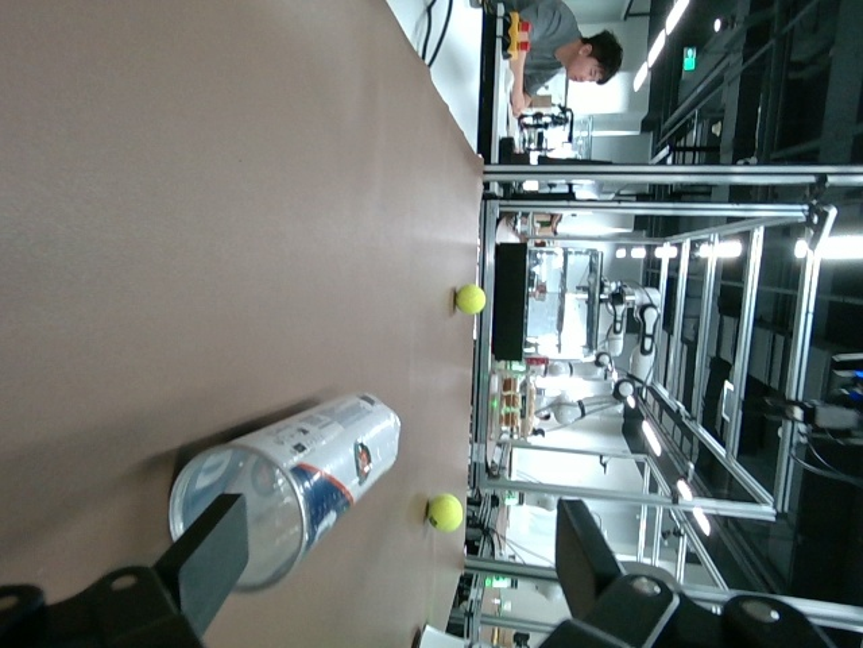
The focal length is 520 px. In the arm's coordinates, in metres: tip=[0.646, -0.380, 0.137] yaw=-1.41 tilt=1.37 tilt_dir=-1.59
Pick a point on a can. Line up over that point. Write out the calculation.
Can: at (290, 479)
Where the gripper would land: (29, 484)
Error right in the image: about 0.077 m
Error up in the image: about -0.038 m
Image right, in the arm's axes = (cos(yaw), sin(yaw)) = (cos(-1.41), sin(-1.41)) = (0.160, -0.987)
Image up, in the arm's axes = (-sin(yaw), cos(yaw)) = (0.987, 0.160)
Move = error right * image right + error up * image up = 0.077 * (0.160, -0.987) + (-0.038) * (0.987, 0.160) = (-0.025, -0.082) m
Goal = tip + move = (0.646, -0.380) + (-0.025, -0.082) = (0.621, -0.462) m
Length of the move = sqrt((-0.025)^2 + (-0.082)^2) = 0.086 m
Lined up to begin with (within 0.02 m)? 0.086 >= 0.02, so no
